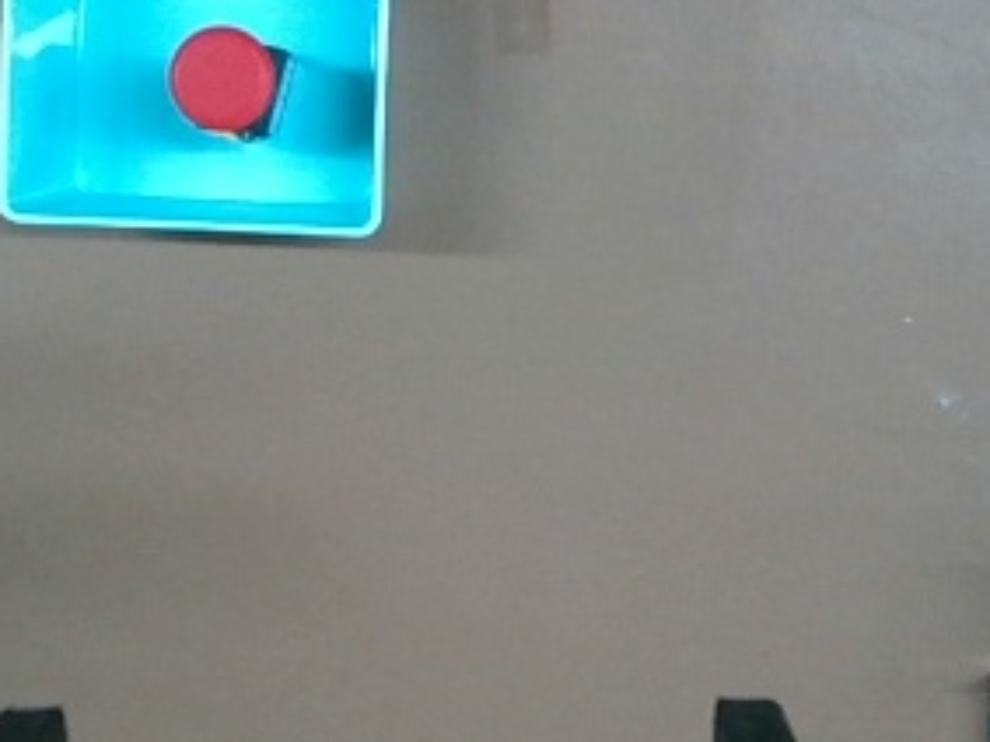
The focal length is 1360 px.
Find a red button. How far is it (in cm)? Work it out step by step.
Pixel: (225, 68)
Endpoints: (211, 131), (237, 29)
Span in the image = √((237 − 211)² + (131 − 29)²) = 105 px
Physical span ≈ 3.8 cm
Depth = focal length × physical span ÷ span in the image = 1360 × 3.8 ÷ 105 = 49.2 cm
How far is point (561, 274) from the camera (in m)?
0.580
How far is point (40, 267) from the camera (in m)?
0.576
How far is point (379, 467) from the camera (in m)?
0.583
